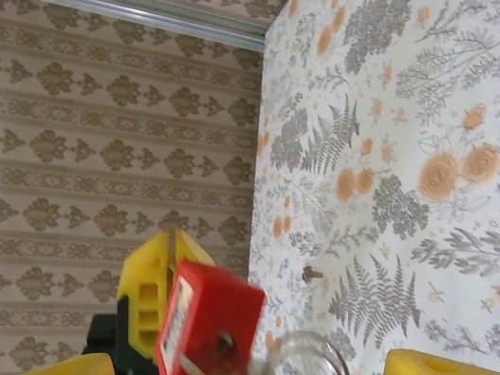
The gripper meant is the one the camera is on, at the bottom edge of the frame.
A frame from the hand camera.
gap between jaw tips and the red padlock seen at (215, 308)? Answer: About 20 mm
